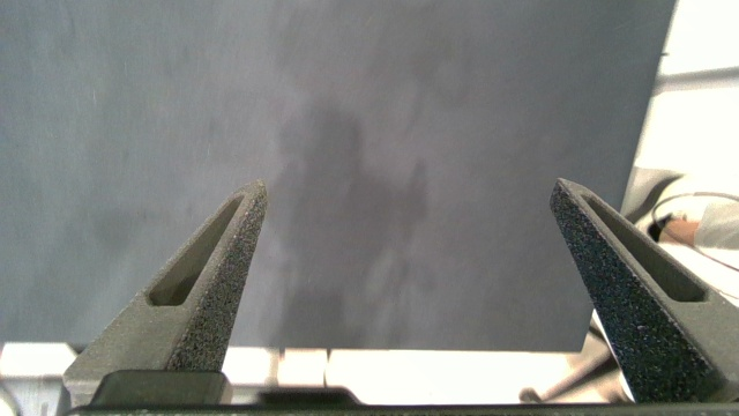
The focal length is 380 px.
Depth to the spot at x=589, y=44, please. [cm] 30.3 centimetres
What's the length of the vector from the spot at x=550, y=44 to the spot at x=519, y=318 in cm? 24.5 centimetres
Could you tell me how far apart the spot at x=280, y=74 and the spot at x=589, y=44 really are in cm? 24.8 centimetres
